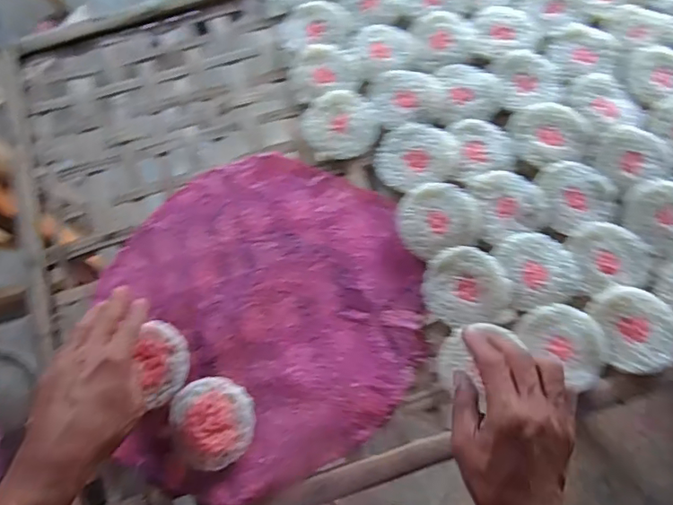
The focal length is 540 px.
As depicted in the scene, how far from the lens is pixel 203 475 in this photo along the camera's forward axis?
1.611 ft

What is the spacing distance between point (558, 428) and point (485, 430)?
0.053 metres

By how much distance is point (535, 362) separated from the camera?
16.47 inches

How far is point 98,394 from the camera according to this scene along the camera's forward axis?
41.2cm

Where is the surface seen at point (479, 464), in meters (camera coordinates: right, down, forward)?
(0.102, 0.151, 0.387)

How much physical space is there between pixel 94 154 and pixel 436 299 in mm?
400

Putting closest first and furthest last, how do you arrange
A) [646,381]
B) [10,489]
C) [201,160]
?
[10,489] → [646,381] → [201,160]

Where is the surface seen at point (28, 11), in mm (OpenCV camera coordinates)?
(-1025, -803, 1787)

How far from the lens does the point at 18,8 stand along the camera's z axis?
1766 mm

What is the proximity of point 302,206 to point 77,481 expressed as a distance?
1.027 ft

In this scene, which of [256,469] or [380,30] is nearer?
[256,469]

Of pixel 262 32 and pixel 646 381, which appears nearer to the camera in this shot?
pixel 646 381

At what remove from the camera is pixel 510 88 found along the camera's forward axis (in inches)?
23.19

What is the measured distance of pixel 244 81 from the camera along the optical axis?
626mm

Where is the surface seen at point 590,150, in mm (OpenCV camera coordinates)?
(262, -105, 560)

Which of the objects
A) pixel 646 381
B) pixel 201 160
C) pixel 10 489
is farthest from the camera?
pixel 201 160

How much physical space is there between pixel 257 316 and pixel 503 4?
45.5 centimetres

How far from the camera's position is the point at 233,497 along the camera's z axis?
1.574ft

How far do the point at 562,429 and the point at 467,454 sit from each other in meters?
0.070

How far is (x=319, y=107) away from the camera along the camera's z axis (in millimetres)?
594

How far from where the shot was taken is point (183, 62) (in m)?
0.643

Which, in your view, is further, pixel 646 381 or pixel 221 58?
pixel 221 58

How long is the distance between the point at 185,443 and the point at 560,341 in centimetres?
35.5
